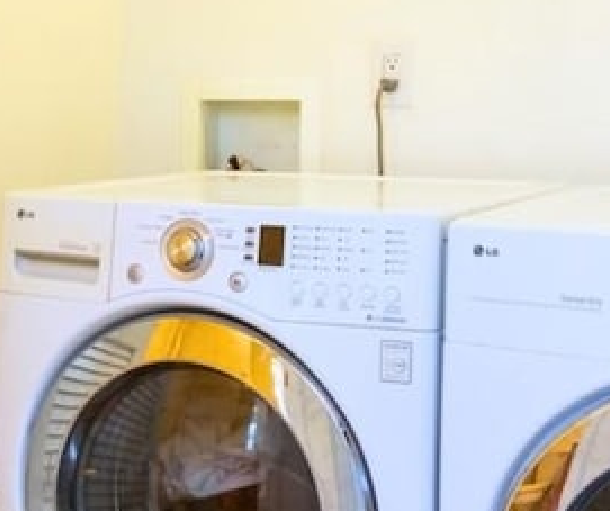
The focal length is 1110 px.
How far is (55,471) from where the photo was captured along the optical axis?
5.19 feet

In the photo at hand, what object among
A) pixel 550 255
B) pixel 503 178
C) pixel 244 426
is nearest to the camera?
pixel 550 255

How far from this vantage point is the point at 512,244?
1.25 meters

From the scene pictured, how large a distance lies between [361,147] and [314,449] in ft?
2.80

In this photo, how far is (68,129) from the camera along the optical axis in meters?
2.24

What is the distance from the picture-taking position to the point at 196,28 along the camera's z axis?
2.28 meters

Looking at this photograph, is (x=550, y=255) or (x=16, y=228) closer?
(x=550, y=255)

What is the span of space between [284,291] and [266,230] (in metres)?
0.08

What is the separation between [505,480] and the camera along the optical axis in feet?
4.04

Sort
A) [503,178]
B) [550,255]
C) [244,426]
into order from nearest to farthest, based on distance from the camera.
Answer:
[550,255], [244,426], [503,178]

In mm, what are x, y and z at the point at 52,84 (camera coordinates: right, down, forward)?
(-470, -322, 2204)

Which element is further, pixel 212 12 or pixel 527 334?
pixel 212 12

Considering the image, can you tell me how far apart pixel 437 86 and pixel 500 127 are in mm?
143

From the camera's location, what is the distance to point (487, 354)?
1253 millimetres

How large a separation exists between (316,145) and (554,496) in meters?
1.09

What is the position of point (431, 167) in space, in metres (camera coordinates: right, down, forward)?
(0.23, -0.16, 2.01)

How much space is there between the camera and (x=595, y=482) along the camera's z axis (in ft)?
3.82

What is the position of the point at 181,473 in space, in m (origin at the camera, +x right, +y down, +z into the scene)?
(-0.17, 0.30, 1.55)

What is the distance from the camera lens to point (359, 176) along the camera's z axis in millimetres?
2052

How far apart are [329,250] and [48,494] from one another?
554 mm

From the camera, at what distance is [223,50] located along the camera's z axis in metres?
2.25

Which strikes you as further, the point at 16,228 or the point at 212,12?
the point at 212,12

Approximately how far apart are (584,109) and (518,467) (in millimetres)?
842
